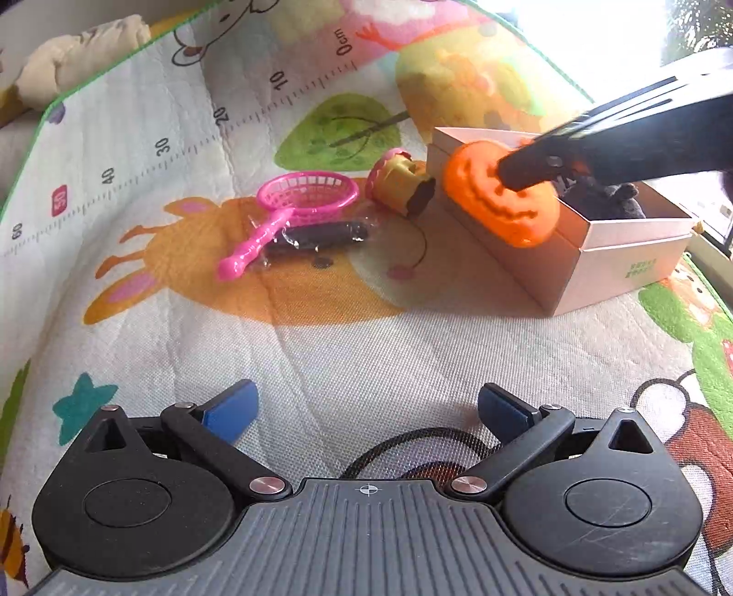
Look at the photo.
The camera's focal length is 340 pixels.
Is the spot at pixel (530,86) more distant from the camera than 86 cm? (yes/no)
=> No
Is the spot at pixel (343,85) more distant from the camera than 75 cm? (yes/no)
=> No
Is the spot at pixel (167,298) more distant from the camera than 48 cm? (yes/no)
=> No
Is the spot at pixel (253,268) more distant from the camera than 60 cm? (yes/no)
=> No
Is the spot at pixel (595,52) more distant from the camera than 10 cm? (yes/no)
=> Yes
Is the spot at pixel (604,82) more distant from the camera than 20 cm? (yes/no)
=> Yes
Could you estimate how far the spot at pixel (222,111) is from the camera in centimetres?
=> 42.1
